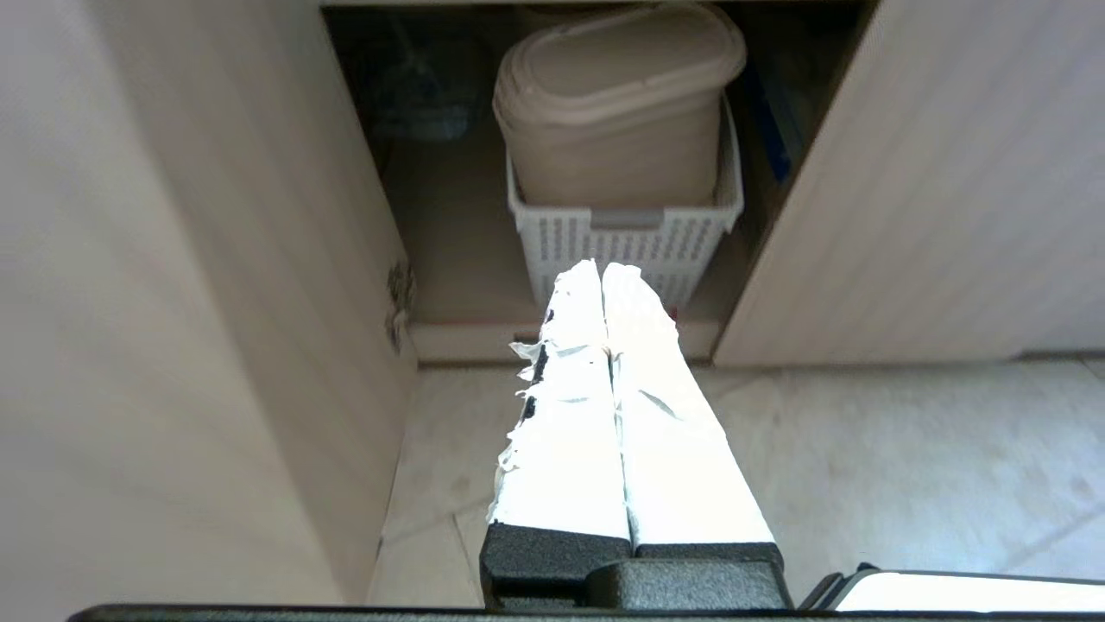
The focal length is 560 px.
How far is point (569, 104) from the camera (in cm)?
52.2
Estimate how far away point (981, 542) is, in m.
0.677
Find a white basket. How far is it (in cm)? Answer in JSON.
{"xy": [661, 240], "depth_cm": 64.4}
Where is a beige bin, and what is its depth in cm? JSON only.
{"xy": [611, 80], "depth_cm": 53.0}
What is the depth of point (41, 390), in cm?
22.2
